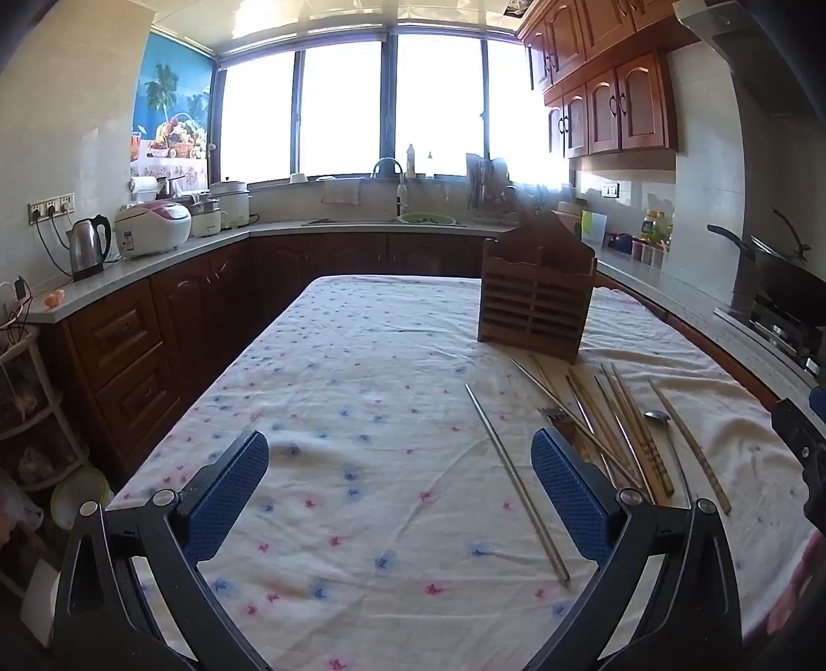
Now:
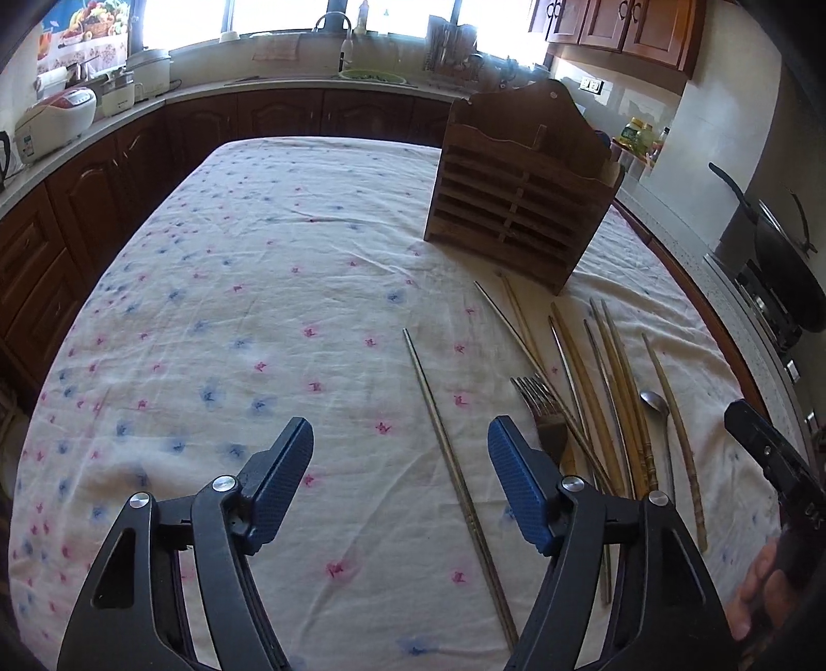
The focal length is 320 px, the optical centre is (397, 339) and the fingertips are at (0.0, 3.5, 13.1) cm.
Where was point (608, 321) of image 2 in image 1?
[616, 375]
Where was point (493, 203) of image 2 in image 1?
[519, 307]
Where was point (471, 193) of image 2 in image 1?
[503, 303]
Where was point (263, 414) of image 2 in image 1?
[381, 422]
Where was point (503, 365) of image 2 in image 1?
[532, 402]
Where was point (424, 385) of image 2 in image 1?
[480, 411]
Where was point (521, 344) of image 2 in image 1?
[545, 390]
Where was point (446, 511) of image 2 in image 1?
[496, 469]
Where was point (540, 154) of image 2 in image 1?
[542, 267]
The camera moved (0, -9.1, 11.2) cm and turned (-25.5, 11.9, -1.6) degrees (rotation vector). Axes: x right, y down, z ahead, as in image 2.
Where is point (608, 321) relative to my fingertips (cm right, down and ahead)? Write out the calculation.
Match in image 1: (616, 375)
Lens distortion: too large to triangulate
Depth ~ 26.3 cm
Right of the camera ~ 20.7 cm
Down from the camera ~ -1.7 cm
From the fingertips = (right, down, depth) - fingertips = (20.7, -1.7, 26.3) - (0.0, 3.5, 13.1) = (20.7, -5.2, 13.2) cm
If I closed now, would that point be between the fingertips? no
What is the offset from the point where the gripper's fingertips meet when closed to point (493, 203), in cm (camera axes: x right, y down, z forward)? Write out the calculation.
Match in image 1: (519, 307)
Lens distortion: too large to triangulate
Depth ~ 24.2 cm
Right of the camera ~ 8.1 cm
Down from the camera ~ -11.4 cm
From the fingertips = (right, down, depth) - fingertips = (8.1, -11.4, 24.2) - (0.0, 3.5, 13.1) = (8.1, -14.9, 11.1) cm
If I closed now, would that point be between the fingertips? no
